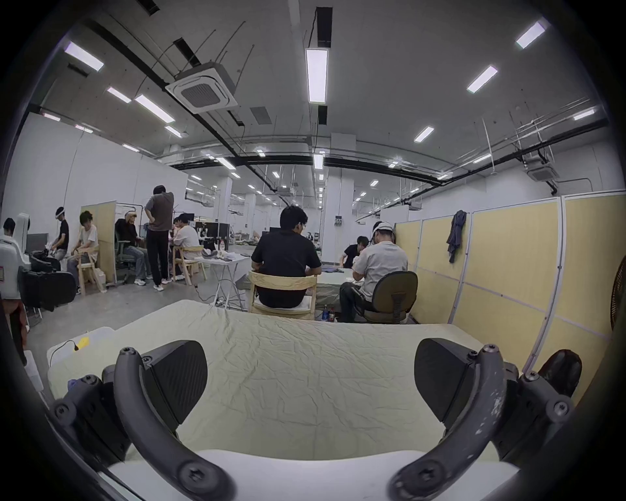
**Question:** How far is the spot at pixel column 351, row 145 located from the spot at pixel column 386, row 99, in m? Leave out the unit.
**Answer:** 2.54

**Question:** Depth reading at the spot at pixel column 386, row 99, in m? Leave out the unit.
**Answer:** 3.92

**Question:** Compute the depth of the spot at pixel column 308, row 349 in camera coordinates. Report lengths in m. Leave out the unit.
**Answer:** 0.79

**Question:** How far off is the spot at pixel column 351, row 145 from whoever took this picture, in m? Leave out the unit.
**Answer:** 6.36

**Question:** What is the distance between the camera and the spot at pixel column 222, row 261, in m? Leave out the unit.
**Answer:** 1.63

